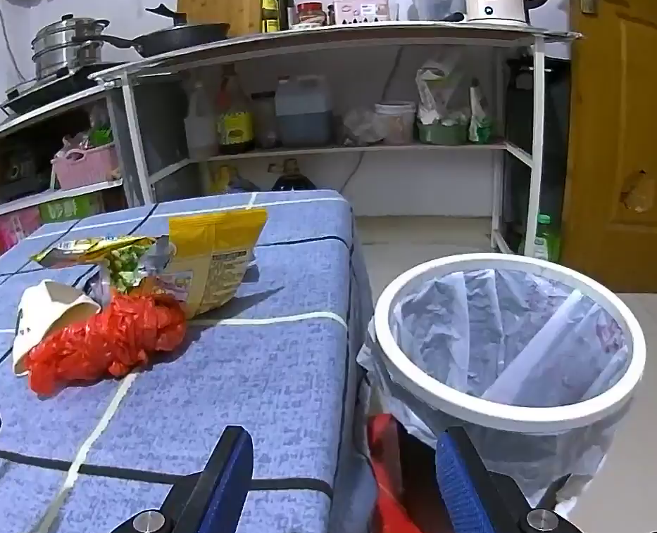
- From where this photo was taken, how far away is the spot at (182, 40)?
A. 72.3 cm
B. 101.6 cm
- B. 101.6 cm
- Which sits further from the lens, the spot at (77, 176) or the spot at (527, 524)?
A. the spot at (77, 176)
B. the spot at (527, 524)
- A. the spot at (77, 176)
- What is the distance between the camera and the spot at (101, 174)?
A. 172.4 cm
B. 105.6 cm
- B. 105.6 cm
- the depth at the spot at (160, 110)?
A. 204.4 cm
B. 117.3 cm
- B. 117.3 cm
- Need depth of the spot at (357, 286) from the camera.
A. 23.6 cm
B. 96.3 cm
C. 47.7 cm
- C. 47.7 cm
